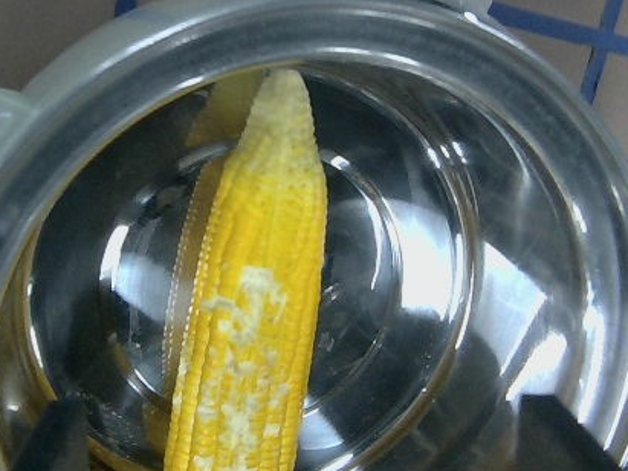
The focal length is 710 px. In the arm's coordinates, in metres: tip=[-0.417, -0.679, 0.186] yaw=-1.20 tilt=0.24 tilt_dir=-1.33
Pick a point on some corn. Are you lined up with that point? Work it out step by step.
Corn: at (245, 360)
Spot straight below the gripper: (213, 285)
Gap right in the image ≈ 0.010 m
Gap up in the image ≈ -0.027 m
Image right, in the arm's axes = (cos(yaw), sin(yaw)) = (cos(-1.20), sin(-1.20)) = (0.362, -0.932)
Image up, in the arm's axes = (-sin(yaw), cos(yaw)) = (0.932, 0.362)
Move = gap right × image right + gap up × image up = 0.010 × (0.362, -0.932) + (-0.027) × (0.932, 0.362) = (-0.022, -0.019) m
Target = tip + move = (-0.417, -0.679) + (-0.022, -0.019) = (-0.439, -0.698) m
Distance to move = √((-0.022)² + (-0.019)²) = 0.029 m
Lined up (within 0.02 m)? 0.029 ≥ 0.02, so no
